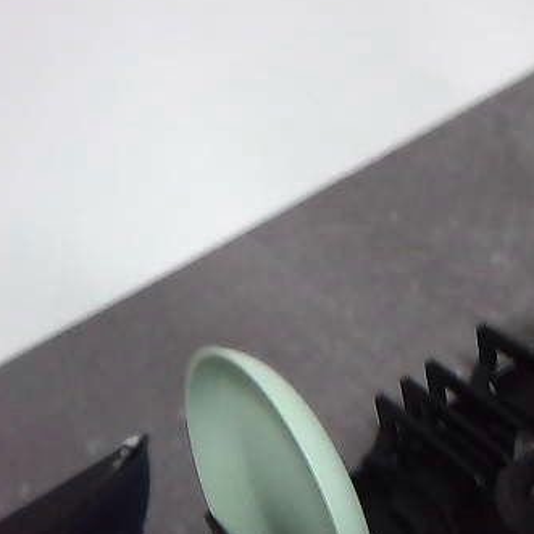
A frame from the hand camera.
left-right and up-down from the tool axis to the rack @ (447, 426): right: 7.6 cm; down: 17.0 cm
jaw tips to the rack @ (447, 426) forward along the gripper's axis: 32.3 cm
